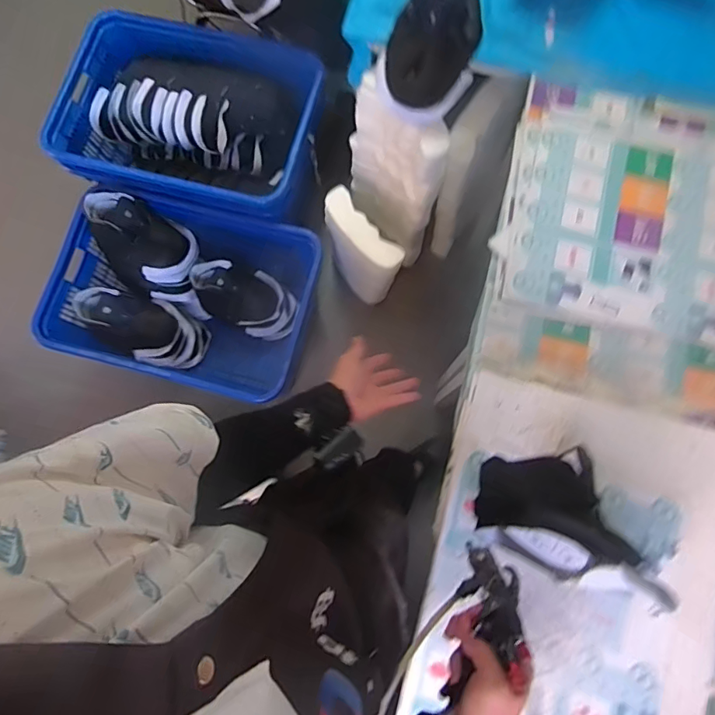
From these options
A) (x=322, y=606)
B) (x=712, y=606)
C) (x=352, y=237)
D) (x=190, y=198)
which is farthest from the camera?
(x=190, y=198)

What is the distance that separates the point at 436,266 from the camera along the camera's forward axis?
173.9cm

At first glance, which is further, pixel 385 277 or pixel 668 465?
pixel 385 277

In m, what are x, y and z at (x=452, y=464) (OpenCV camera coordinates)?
(0.170, 0.191, 0.831)

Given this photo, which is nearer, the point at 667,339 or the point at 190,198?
the point at 667,339

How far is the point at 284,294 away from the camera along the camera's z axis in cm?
164.4

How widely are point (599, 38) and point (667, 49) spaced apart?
0.561 ft

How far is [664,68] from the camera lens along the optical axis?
1.05 meters

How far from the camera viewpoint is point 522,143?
0.95 m

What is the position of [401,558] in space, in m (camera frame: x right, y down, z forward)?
(0.080, 0.364, 0.842)

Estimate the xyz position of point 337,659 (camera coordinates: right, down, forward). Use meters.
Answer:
(-0.017, 0.252, 0.388)

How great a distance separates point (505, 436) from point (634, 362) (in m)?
0.28

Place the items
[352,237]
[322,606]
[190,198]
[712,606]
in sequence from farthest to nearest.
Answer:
1. [190,198]
2. [352,237]
3. [712,606]
4. [322,606]

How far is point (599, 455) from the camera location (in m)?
0.83

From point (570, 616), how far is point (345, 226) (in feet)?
3.33

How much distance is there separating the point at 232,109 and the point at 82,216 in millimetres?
563

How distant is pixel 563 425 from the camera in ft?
2.75

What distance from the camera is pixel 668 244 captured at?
2.978 ft

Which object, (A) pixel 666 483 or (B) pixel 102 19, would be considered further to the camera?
(B) pixel 102 19

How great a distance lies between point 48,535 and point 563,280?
2.894 feet

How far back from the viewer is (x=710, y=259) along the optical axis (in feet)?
2.95

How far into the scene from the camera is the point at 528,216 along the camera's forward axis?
91.1 cm

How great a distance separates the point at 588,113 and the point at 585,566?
0.88m
